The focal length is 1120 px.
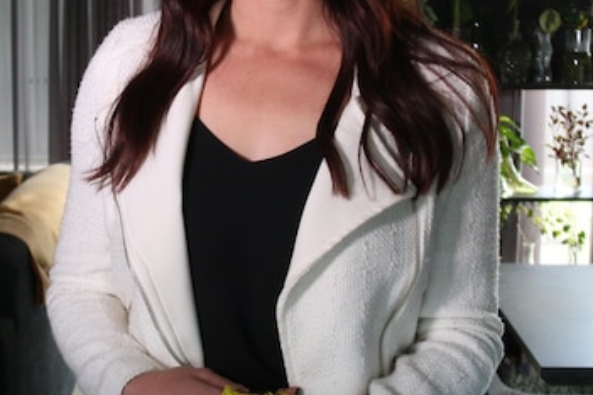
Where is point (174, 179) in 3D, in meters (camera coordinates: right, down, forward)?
(-0.12, -0.02, 1.09)

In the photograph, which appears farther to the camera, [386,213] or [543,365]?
[543,365]

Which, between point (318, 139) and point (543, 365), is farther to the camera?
point (543, 365)

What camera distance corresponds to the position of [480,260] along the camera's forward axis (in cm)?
111

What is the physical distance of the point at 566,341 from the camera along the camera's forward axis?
6.52 ft

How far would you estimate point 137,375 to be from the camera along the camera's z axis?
1060 millimetres

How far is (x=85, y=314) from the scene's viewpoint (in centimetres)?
115

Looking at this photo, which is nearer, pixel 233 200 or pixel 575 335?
pixel 233 200

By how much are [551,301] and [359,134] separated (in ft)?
4.34

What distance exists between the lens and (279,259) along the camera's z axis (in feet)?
3.55

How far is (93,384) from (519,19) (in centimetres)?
264

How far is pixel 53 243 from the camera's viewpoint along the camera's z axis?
311 cm

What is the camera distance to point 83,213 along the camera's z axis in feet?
3.80

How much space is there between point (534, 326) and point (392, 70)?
43.4 inches

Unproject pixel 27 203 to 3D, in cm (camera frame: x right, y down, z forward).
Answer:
(-79, 2, 325)

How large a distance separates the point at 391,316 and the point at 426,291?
5cm

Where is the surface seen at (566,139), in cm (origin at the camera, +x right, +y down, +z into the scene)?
(84, -18, 355)

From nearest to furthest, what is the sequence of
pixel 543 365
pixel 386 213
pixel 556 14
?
pixel 386 213, pixel 543 365, pixel 556 14

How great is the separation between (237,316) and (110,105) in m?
0.26

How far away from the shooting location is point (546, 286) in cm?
242

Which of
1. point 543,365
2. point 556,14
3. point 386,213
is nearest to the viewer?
point 386,213

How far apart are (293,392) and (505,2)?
104 inches

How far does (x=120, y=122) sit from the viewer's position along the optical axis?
1113 mm
